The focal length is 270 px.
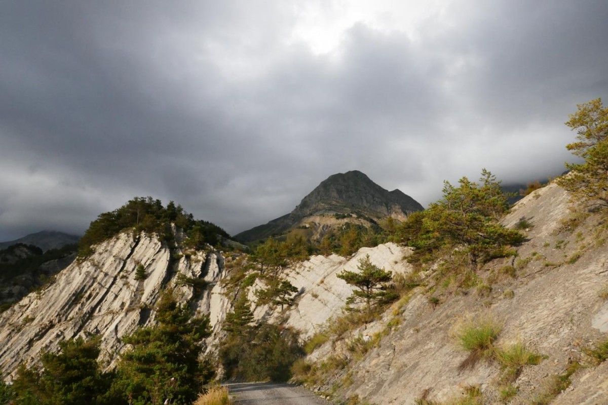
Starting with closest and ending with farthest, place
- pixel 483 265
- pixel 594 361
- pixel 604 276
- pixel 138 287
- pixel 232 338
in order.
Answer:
pixel 594 361 < pixel 604 276 < pixel 483 265 < pixel 232 338 < pixel 138 287

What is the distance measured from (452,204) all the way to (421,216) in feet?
46.1

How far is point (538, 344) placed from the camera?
23.8 feet

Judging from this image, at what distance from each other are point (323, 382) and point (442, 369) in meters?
12.5

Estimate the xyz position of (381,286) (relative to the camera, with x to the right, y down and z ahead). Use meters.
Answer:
(7.00, 7.55, 24.38)

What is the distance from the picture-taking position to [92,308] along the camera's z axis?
50.4 metres

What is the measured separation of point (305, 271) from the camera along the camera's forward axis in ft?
156

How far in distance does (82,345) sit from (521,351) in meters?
19.2

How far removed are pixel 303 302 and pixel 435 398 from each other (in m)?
33.7

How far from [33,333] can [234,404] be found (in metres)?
55.2

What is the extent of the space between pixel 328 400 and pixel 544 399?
12831 millimetres

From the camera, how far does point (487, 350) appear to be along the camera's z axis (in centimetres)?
841

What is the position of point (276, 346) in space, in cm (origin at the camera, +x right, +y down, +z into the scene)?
(-327, 1707, 3206)

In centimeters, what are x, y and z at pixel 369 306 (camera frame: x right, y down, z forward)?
(553, 884, 2300)

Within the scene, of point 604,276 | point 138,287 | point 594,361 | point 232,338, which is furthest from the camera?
point 138,287

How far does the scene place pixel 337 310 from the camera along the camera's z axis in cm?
3500

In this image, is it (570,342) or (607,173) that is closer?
(570,342)

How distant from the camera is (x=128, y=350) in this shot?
53.9 feet

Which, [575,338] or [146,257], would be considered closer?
[575,338]

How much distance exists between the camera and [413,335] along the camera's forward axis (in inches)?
566

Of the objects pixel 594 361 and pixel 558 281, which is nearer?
pixel 594 361

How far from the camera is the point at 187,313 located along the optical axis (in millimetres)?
18375

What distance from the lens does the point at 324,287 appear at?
40.2 metres
